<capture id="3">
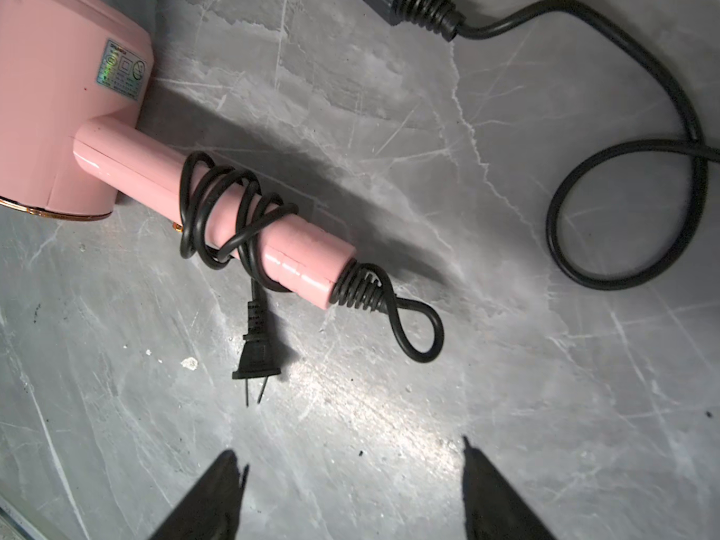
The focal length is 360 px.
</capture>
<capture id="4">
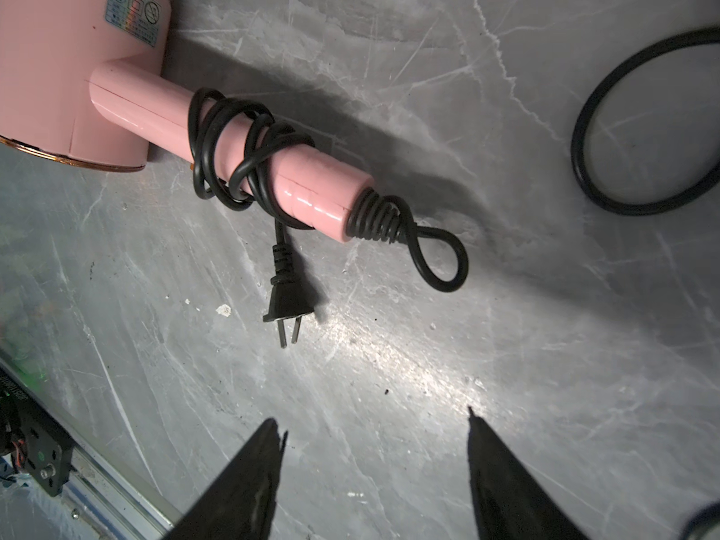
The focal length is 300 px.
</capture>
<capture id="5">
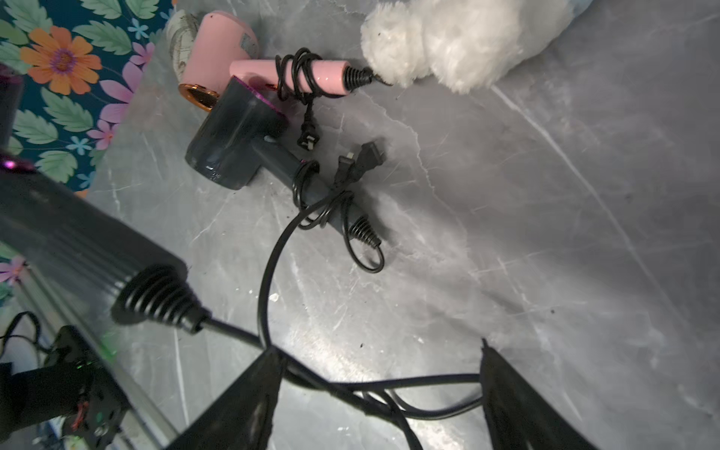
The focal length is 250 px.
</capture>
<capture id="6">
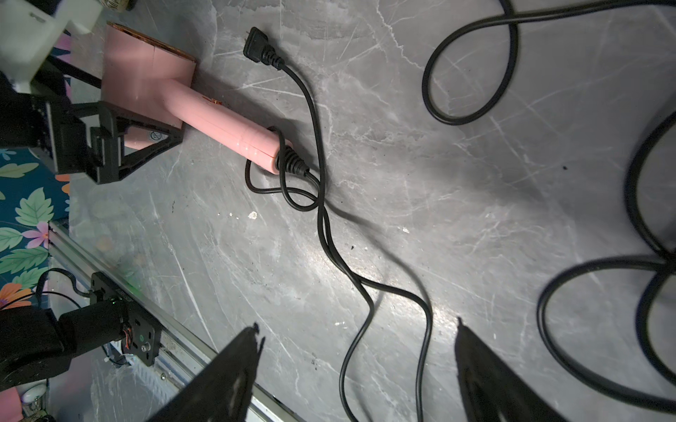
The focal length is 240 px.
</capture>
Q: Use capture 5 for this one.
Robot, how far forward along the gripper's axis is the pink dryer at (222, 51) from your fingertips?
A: 32.1 centimetres
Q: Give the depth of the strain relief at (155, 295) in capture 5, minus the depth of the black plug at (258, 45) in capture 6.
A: -12.6 centimetres
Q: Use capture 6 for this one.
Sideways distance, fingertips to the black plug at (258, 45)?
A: 9.5 centimetres to the left
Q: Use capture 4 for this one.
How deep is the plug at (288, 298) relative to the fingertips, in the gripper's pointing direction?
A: 8.8 centimetres
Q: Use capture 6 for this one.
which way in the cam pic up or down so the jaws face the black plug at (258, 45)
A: up
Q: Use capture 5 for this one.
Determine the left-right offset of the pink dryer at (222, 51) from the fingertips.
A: 19.8 centimetres to the left
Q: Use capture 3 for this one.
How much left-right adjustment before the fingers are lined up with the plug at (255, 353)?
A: 5.2 centimetres to the left
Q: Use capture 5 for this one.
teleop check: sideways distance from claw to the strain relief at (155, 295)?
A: 9.9 centimetres to the left
